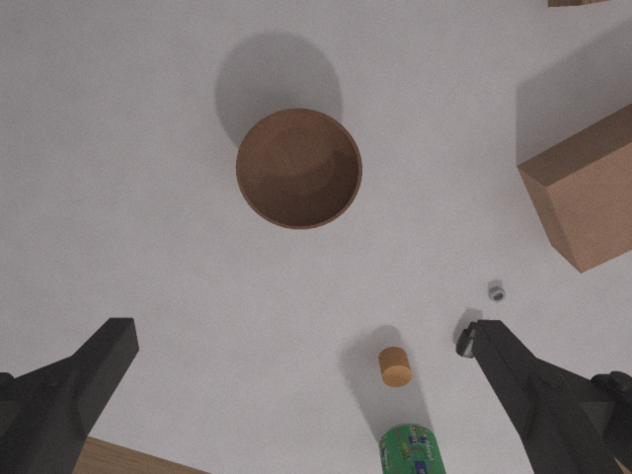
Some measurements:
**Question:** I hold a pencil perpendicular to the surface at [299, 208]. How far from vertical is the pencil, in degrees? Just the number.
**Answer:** 53

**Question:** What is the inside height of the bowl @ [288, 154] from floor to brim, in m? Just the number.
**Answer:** 0.025

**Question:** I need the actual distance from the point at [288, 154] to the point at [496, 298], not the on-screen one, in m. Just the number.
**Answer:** 0.232

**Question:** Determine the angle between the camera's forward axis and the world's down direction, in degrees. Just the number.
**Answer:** 28

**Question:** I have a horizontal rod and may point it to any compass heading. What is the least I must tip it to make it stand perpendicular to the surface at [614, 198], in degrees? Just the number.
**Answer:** 90

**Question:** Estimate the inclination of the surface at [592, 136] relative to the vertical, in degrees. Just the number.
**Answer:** 0

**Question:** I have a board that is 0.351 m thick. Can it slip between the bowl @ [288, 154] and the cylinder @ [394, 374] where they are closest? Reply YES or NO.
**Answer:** NO

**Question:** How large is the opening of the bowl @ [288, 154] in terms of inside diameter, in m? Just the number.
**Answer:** 0.084

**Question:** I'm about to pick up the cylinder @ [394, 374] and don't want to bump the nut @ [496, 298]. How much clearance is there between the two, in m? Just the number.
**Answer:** 0.098

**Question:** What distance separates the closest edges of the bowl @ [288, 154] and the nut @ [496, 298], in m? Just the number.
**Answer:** 0.169

